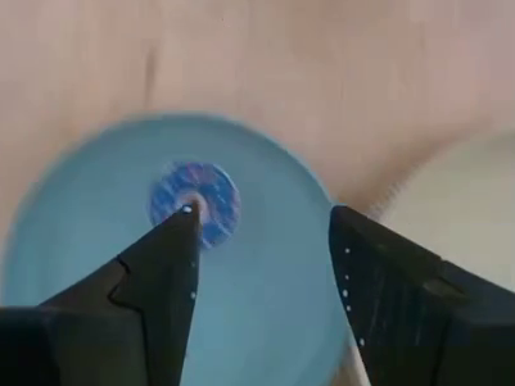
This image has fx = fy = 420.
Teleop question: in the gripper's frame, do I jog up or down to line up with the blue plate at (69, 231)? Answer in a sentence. To aim directly at the blue plate at (69, 231), the end effector must shift, in its own frame, down.
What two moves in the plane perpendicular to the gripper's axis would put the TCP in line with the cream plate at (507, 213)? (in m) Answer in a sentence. It's 0.156 meters to the right and 0.054 meters down.
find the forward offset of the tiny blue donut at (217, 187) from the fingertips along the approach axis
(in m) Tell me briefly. About 0.112 meters, forward only.
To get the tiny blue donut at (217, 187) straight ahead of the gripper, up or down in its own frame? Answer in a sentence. Move the gripper down.
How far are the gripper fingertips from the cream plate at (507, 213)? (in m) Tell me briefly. 0.204 meters.
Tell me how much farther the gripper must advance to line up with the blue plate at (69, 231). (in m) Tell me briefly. Approx. 0.102 meters.
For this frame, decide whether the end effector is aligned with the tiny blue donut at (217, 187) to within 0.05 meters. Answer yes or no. Yes
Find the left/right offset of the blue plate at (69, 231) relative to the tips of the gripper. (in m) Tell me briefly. 0.092 meters to the left or so.
